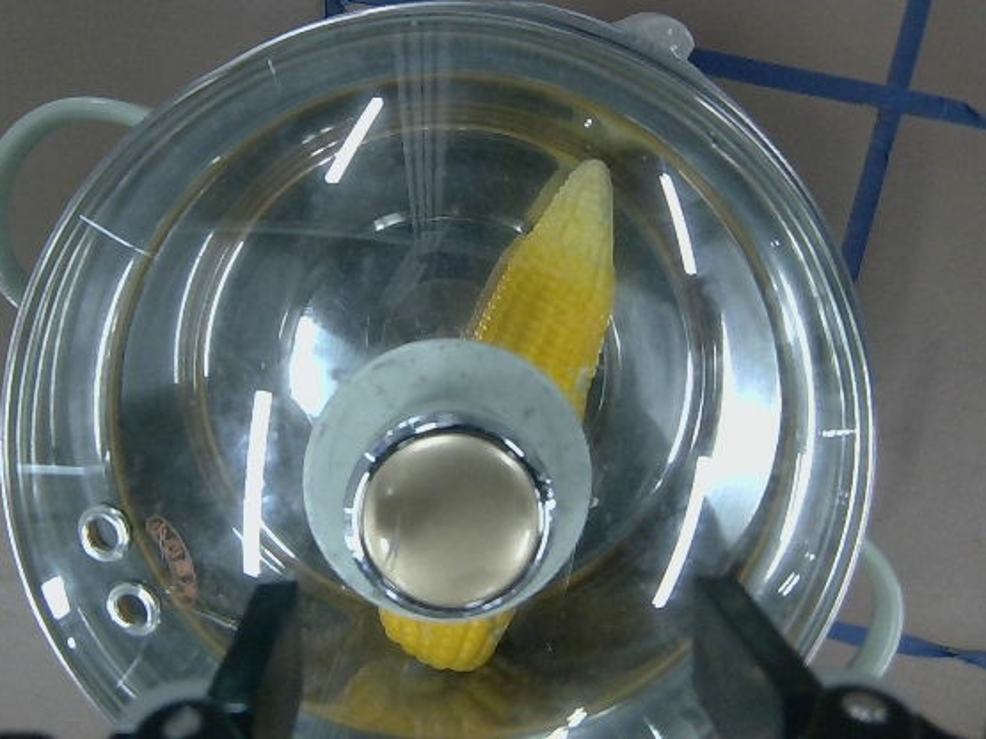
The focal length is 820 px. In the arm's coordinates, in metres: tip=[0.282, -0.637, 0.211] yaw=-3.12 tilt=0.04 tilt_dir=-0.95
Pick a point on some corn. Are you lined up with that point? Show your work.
Corn: at (560, 288)
Where the gripper would land: (491, 587)
Offset right in the image ≈ 0.027 m
Offset up in the image ≈ 0.059 m
Image right, in the arm's axes = (cos(yaw), sin(yaw)) = (cos(-3.12), sin(-3.12)) = (-1.000, -0.022)
Image up, in the arm's axes = (-sin(yaw), cos(yaw)) = (0.022, -1.000)
Move = offset right × image right + offset up × image up = 0.027 × (-1.000, -0.022) + 0.059 × (0.022, -1.000) = (-0.026, -0.060) m
Goal = tip + move = (0.282, -0.637) + (-0.026, -0.060) = (0.256, -0.697) m
Distance to move = √((-0.026)² + (-0.060)²) = 0.065 m
Lined up (within 0.02 m)? 0.065 ≥ 0.02, so no
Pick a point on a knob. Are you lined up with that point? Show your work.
Knob: at (453, 516)
Where the gripper would land: (491, 587)
Offset right in the image ≈ -0.009 m
Offset up in the image ≈ 0.016 m
Image right, in the arm's axes = (cos(yaw), sin(yaw)) = (cos(-3.12), sin(-3.12)) = (-1.000, -0.022)
Image up, in the arm's axes = (-sin(yaw), cos(yaw)) = (0.022, -1.000)
Move = offset right × image right + offset up × image up = -0.009 × (-1.000, -0.022) + 0.016 × (0.022, -1.000) = (0.009, -0.016) m
Goal = tip + move = (0.282, -0.637) + (0.009, -0.016) = (0.291, -0.653) m
Distance to move = √(0.009² + (-0.016)²) = 0.018 m
Lined up (within 0.02 m)? 0.018 < 0.02, so yes
